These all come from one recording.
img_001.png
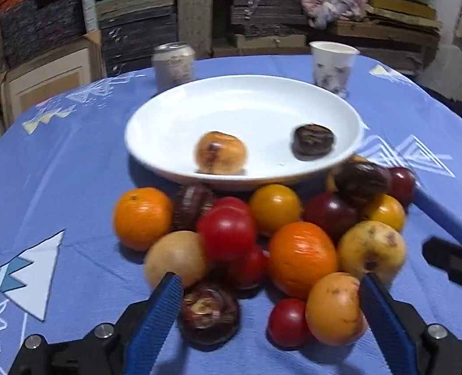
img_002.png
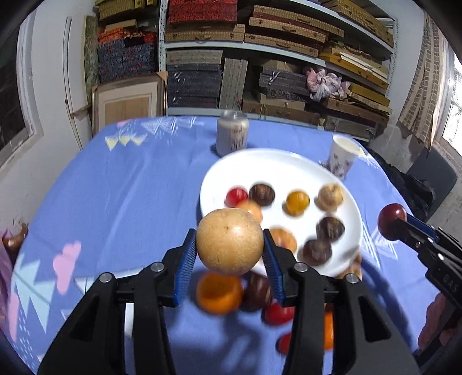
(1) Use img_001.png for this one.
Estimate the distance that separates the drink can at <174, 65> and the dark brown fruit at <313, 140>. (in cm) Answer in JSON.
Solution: {"answer_cm": 24.7}
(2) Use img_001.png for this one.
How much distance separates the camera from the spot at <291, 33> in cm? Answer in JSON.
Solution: {"answer_cm": 120.1}
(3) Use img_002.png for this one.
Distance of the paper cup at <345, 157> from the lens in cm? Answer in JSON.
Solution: {"answer_cm": 30.4}
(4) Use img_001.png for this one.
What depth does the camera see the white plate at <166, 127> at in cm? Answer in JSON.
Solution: {"answer_cm": 31.8}
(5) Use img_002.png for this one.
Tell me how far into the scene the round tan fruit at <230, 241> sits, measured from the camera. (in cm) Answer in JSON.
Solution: {"answer_cm": 9.5}
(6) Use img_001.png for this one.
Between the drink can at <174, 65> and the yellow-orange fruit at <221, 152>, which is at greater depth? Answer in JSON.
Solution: {"answer": "drink can"}
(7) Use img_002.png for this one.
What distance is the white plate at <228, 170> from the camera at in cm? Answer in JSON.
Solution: {"answer_cm": 29.5}
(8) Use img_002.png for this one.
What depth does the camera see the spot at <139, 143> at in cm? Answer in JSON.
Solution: {"answer_cm": 38.9}
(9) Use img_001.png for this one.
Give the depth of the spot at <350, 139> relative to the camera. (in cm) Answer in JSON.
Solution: {"answer_cm": 24.9}
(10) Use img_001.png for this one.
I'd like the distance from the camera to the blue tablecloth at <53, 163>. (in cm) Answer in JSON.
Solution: {"answer_cm": 31.1}
